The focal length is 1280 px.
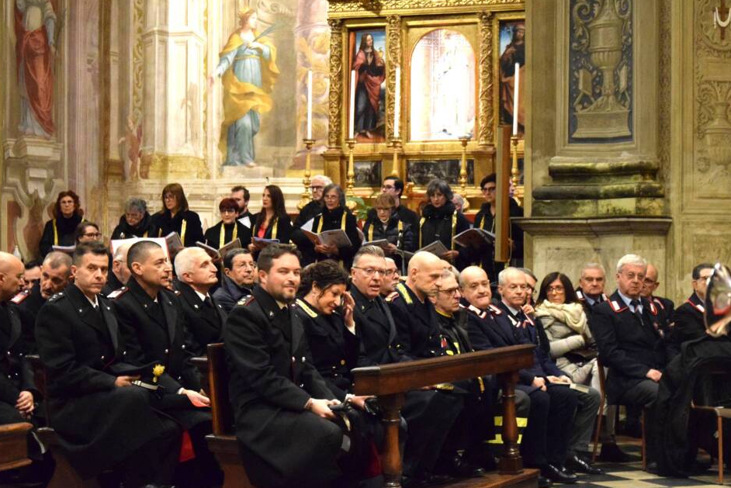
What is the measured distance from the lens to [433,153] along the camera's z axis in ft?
52.2

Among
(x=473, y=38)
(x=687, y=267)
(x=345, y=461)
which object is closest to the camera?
(x=345, y=461)

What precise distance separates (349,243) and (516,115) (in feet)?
10.5

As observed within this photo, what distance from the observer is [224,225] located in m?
12.0

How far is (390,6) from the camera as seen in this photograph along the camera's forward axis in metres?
16.0

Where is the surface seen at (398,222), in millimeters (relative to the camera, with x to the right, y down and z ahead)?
(307, -202, 11875)

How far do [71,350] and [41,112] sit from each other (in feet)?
28.5

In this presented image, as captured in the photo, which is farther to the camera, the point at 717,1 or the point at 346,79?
the point at 346,79

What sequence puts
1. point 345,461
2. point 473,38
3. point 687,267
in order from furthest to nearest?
point 473,38, point 687,267, point 345,461

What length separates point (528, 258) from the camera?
35.5 ft

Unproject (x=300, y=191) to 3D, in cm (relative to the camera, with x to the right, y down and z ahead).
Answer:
(-85, -69, 1681)

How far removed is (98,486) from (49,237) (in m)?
6.31

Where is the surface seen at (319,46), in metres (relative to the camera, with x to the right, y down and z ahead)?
(-0.61, -2.62, 16.89)

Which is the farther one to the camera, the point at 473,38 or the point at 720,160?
the point at 473,38

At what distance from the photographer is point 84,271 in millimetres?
6766

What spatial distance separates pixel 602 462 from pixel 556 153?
2920mm

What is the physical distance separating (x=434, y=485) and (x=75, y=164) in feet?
32.6

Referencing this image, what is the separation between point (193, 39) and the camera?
55.2 feet

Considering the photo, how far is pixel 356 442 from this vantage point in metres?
6.42

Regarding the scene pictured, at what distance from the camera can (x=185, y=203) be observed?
40.8 ft

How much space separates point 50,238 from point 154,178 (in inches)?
167

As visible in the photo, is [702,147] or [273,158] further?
[273,158]

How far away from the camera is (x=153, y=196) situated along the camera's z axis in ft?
54.7
